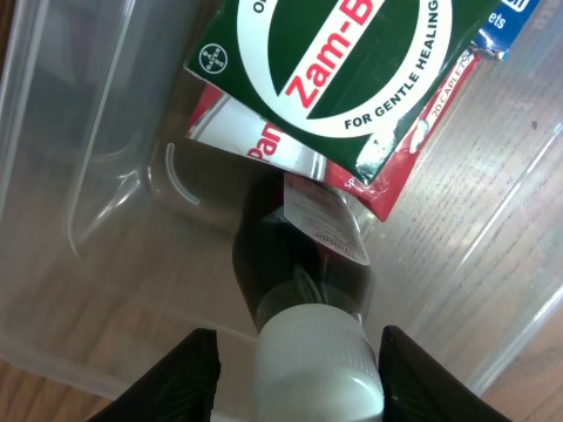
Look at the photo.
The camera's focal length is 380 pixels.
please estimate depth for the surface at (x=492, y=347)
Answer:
approx. 22.0 centimeters
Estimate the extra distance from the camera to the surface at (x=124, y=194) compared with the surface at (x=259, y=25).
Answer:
approx. 8.7 centimeters
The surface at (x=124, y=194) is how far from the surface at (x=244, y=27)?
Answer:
approx. 11.6 centimeters
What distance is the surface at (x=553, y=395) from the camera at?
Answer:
approx. 23.5 centimeters
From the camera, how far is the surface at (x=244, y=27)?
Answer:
approx. 9.8 centimeters
